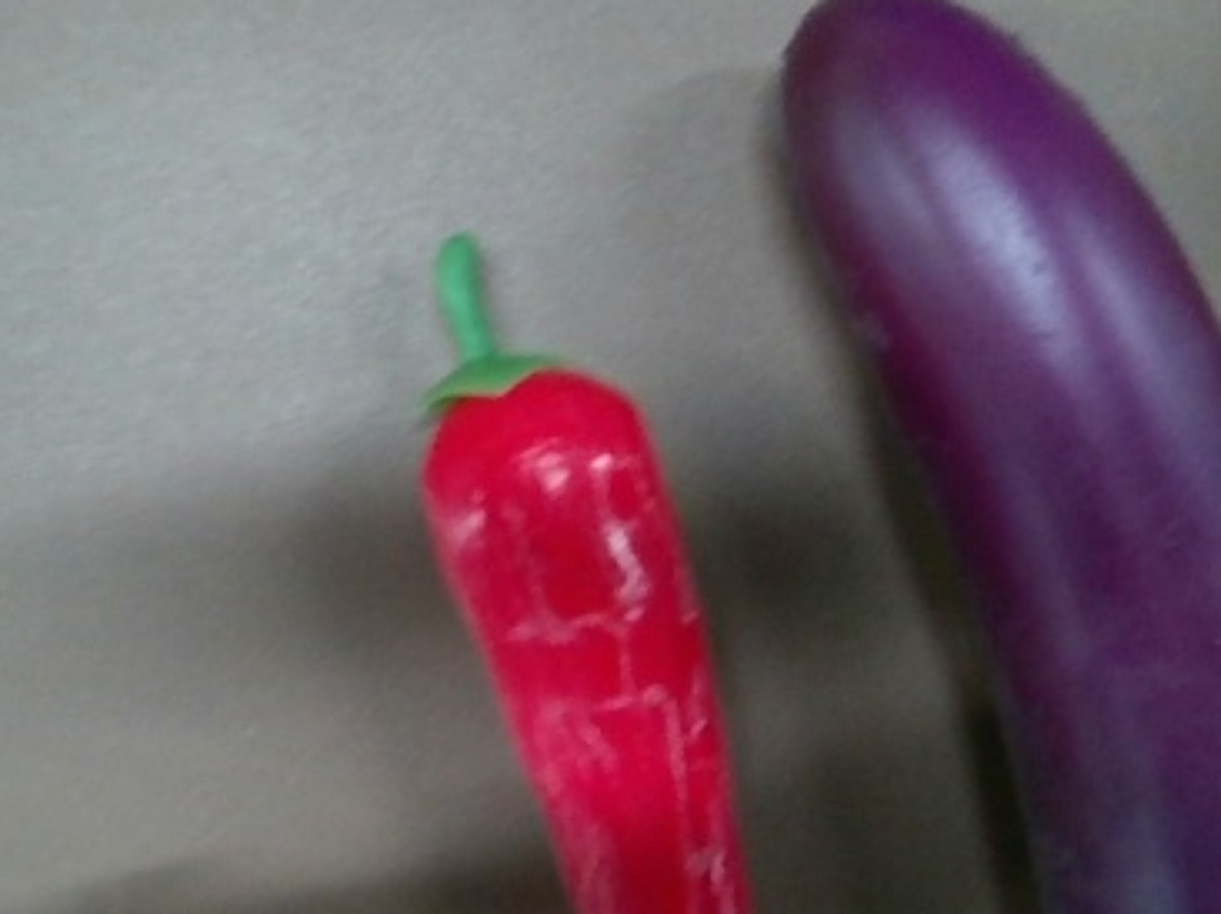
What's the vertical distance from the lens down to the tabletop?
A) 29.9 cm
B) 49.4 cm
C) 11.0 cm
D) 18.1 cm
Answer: D
